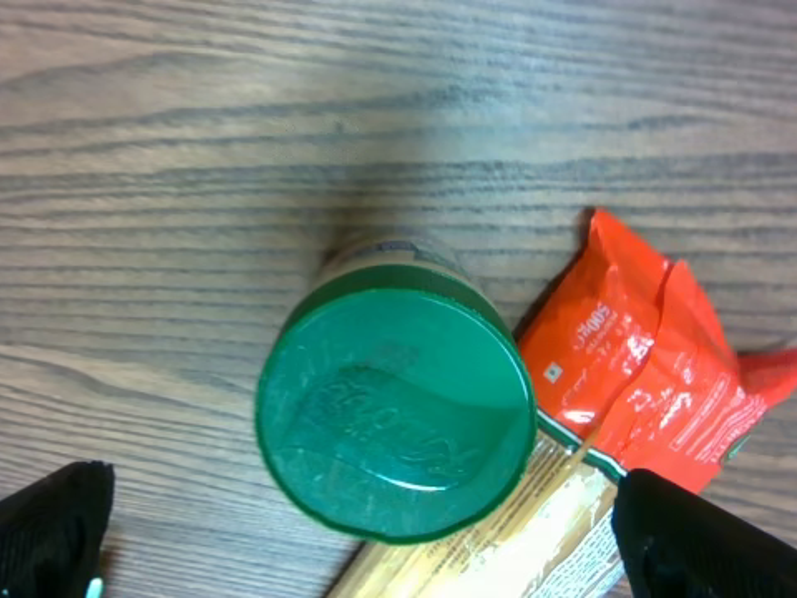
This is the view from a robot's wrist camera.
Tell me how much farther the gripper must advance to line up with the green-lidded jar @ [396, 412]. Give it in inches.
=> Close to 0.7 inches.
